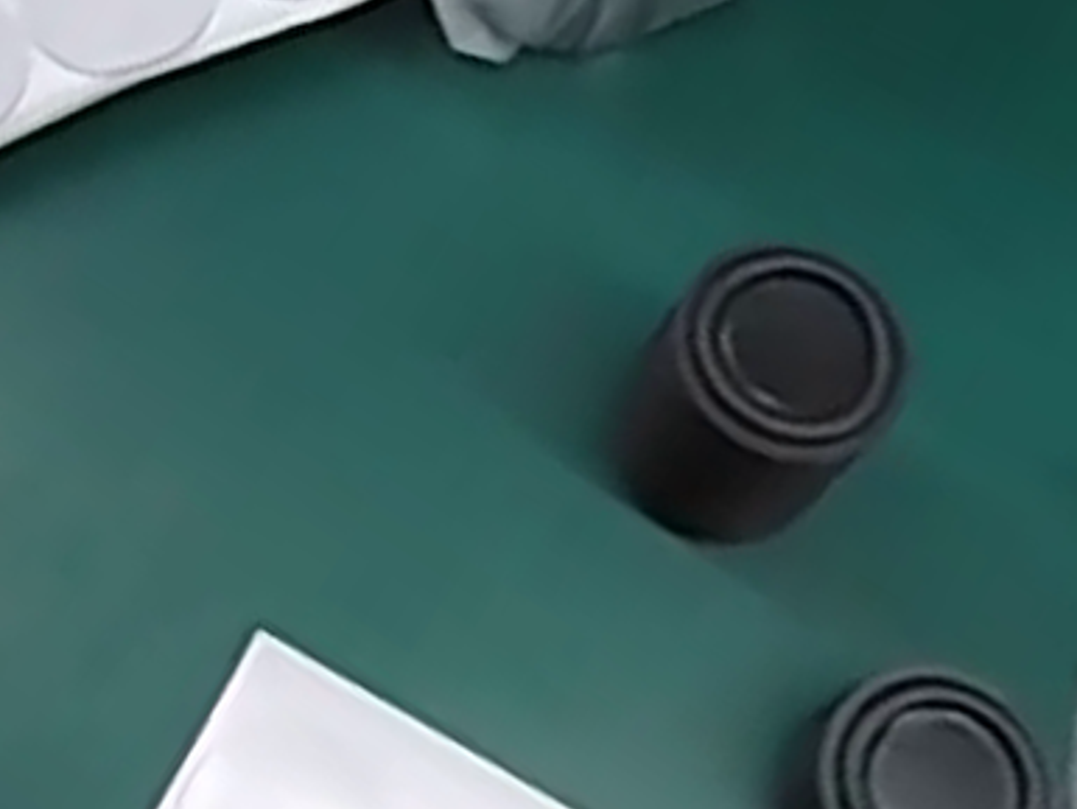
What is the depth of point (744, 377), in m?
0.34
